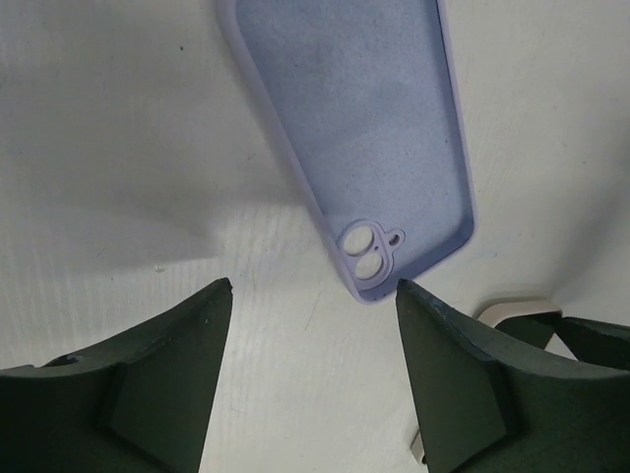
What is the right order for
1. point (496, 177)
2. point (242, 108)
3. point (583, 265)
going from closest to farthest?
point (242, 108)
point (496, 177)
point (583, 265)

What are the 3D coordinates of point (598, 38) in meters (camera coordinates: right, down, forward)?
(0.135, -0.098, 0.184)

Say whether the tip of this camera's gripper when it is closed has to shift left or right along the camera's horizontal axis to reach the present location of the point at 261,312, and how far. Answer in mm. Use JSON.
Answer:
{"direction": "left", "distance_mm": 25}

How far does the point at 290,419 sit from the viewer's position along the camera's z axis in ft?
0.756

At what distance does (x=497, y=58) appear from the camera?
0.552ft

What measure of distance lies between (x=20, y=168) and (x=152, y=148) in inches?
1.58

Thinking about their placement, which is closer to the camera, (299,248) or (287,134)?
(287,134)

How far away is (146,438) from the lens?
0.078 m

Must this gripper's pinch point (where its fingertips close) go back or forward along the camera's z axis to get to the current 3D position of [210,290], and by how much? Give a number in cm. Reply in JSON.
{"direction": "back", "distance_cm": 2.0}

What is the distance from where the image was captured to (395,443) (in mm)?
290

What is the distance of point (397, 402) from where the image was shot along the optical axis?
0.868ft

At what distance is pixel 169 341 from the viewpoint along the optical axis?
0.090 meters

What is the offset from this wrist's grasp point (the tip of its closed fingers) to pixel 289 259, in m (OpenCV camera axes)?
(-0.011, -0.009, 0.027)

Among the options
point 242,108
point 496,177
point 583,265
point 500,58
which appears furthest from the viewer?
point 583,265

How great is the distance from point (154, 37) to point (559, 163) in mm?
210

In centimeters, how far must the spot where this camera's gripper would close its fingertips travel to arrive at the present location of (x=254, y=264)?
3.5

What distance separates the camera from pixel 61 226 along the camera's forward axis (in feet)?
0.440

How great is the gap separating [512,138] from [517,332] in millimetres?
135

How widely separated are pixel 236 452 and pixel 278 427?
28 millimetres

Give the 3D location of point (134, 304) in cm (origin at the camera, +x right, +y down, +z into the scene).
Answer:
(-7.5, 2.5, 15.8)

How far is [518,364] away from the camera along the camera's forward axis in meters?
0.069

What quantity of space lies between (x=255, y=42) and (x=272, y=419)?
195 mm

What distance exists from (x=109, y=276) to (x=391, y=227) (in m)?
0.124

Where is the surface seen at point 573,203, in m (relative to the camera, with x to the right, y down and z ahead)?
(0.157, -0.024, 0.235)

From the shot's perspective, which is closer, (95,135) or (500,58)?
(95,135)

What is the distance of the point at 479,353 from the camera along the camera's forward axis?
0.258ft

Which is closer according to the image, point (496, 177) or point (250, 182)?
point (250, 182)
